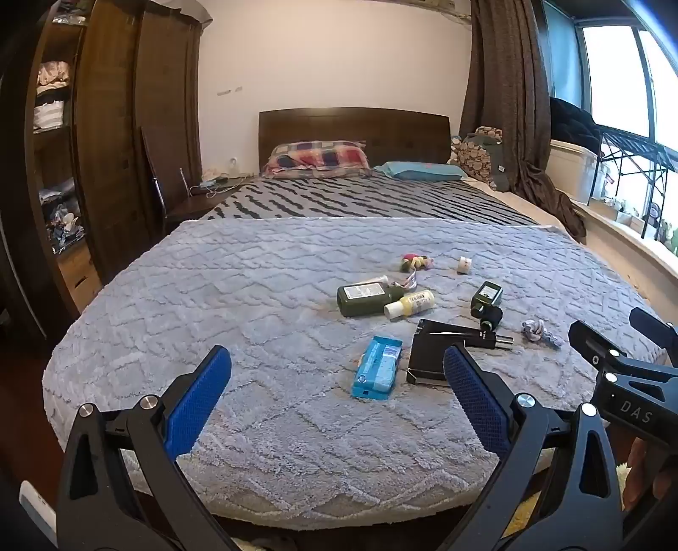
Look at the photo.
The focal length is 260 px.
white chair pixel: no white chair visible
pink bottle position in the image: pink bottle not found
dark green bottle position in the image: column 366, row 299
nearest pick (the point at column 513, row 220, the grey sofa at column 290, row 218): not in view
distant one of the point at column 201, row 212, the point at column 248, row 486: point at column 201, row 212
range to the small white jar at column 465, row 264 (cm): 48.3
